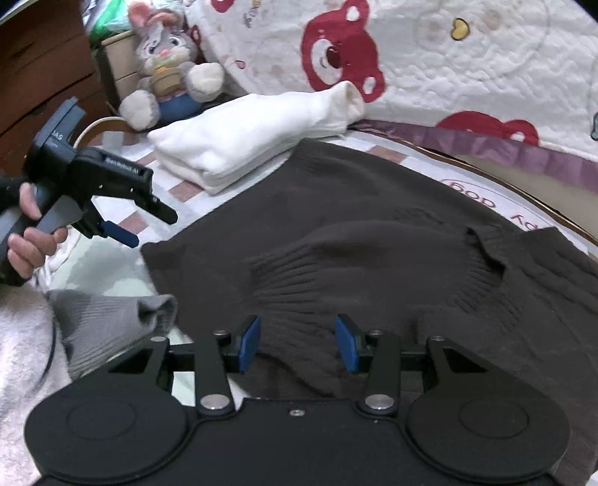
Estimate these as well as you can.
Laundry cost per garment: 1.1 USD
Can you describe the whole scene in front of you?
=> A dark garment lies across a bed, with a folded white cloth and a plush rabbit behind it and a white cover printed with red bears along the back. A hand at the left holds a black gripper with blue tips above some grey fabric. Another black gripper with blue-tipped jaws fills the bottom of the view.
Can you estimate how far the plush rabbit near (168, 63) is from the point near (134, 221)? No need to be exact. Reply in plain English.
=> As the crow flies, the point near (134, 221) to the plush rabbit near (168, 63) is 22 inches.
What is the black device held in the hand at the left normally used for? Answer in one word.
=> Gripping
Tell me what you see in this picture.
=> A dark knitted garment is spread out on a bed in front of a black gripper with blue-tipped jaws, while a hand holds another gripper at the left.
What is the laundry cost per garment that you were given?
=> The laundry cost per garment is 1.1 USD.
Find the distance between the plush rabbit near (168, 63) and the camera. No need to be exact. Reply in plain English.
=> The distance between the camera and the plush rabbit near (168, 63) comes out to 24 inches.
